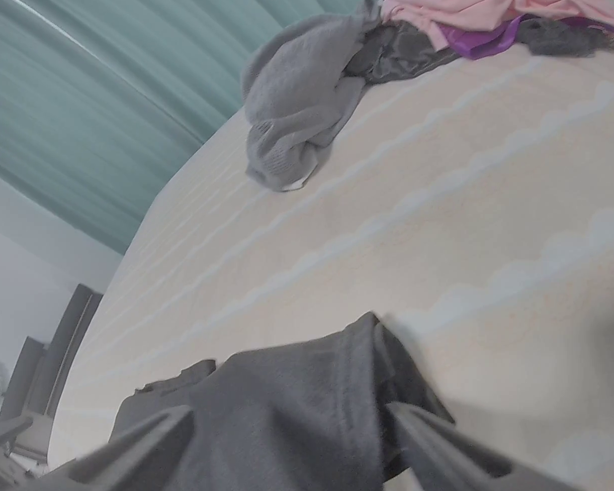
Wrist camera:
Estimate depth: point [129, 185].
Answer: 1.75 m
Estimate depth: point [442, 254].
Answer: 0.13 m
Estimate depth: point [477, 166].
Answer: 0.15 m
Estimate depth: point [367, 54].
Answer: 0.29 m
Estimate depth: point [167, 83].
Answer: 1.25 m
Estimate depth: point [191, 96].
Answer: 1.33 m
